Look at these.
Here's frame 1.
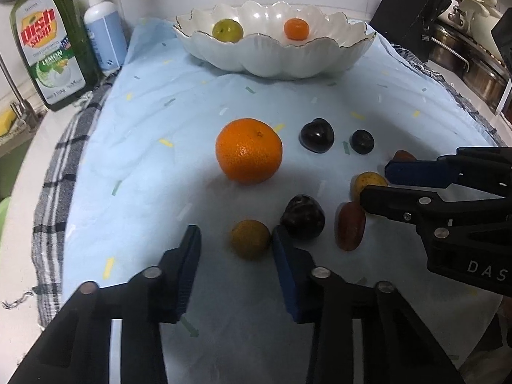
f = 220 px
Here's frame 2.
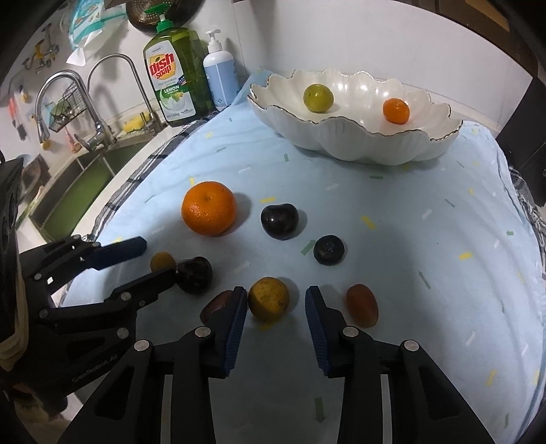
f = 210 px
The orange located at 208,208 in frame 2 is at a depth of 153 mm.
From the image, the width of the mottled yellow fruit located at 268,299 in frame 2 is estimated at 26 mm.
